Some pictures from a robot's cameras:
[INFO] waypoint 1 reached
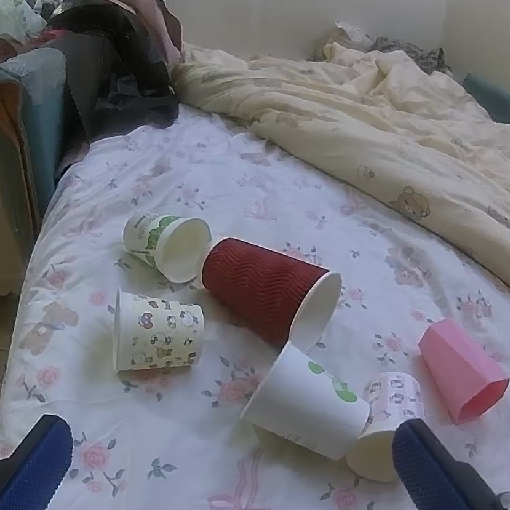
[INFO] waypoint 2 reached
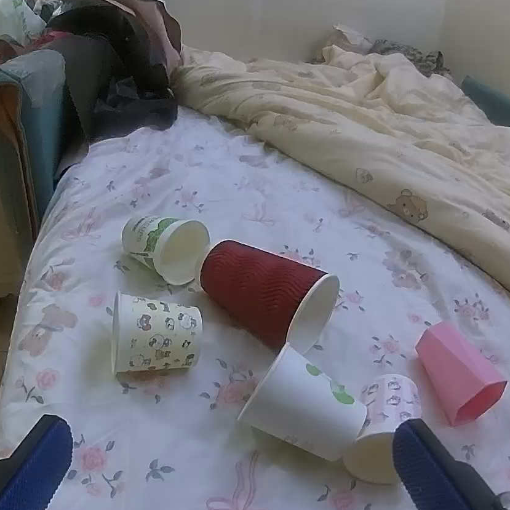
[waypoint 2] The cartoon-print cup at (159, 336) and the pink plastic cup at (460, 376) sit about 26.9 centimetres from each other.
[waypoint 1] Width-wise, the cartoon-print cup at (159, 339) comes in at 7.1 centimetres.
